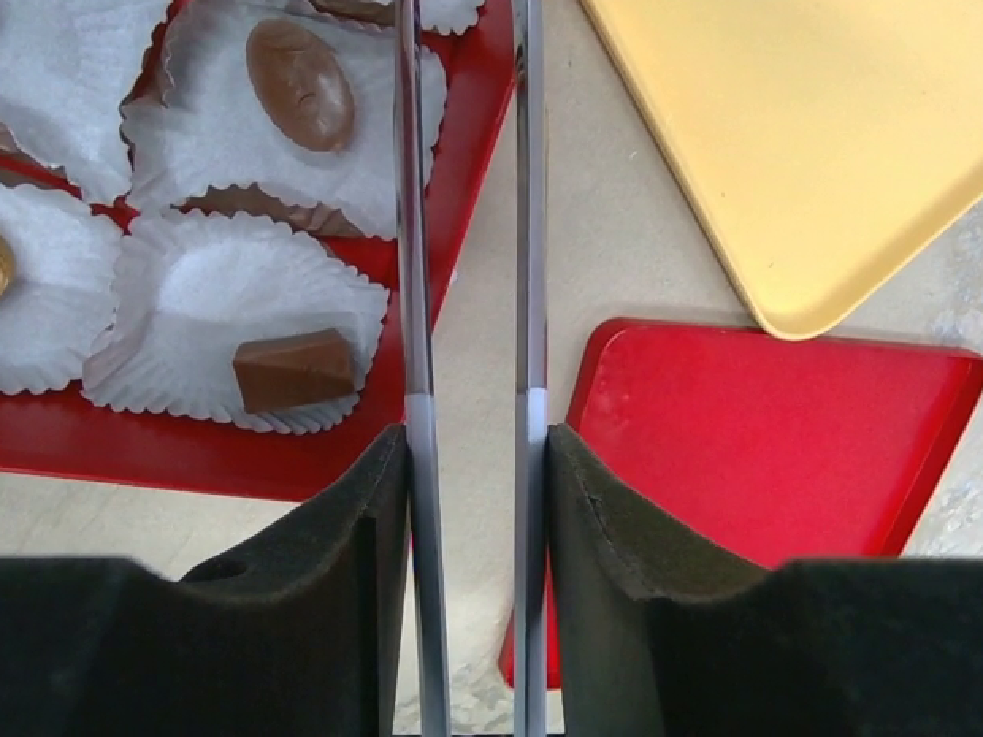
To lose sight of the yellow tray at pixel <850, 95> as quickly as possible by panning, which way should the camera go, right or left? left
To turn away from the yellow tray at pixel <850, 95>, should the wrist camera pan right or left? left
